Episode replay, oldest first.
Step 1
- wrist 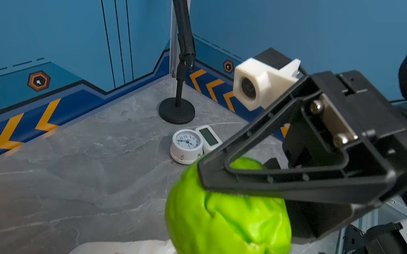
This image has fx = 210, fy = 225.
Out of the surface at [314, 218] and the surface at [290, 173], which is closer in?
Should be the surface at [290, 173].
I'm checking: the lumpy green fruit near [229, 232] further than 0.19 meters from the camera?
no
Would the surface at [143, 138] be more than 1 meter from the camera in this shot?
no
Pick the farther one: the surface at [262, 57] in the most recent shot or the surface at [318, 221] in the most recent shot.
The surface at [262, 57] in the most recent shot is the farther one.
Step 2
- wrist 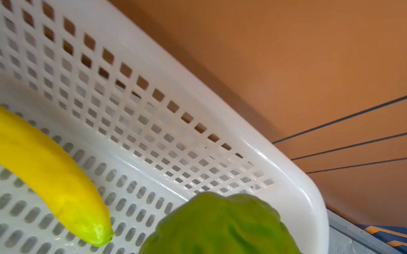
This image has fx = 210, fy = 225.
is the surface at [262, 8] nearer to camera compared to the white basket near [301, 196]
yes
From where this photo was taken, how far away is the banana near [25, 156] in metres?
0.14 meters or so.
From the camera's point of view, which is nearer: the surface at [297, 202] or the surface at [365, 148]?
The surface at [297, 202] is the nearer one.
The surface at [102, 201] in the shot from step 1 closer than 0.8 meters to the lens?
yes
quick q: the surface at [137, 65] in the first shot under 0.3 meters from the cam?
no
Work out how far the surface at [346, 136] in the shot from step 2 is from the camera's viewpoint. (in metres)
About 0.17 meters from the camera.
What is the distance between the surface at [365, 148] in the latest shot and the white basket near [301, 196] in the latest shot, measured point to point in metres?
That's roughly 0.09 meters.
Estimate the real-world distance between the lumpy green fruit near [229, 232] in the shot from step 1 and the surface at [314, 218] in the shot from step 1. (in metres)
Somewhere around 0.09 meters.
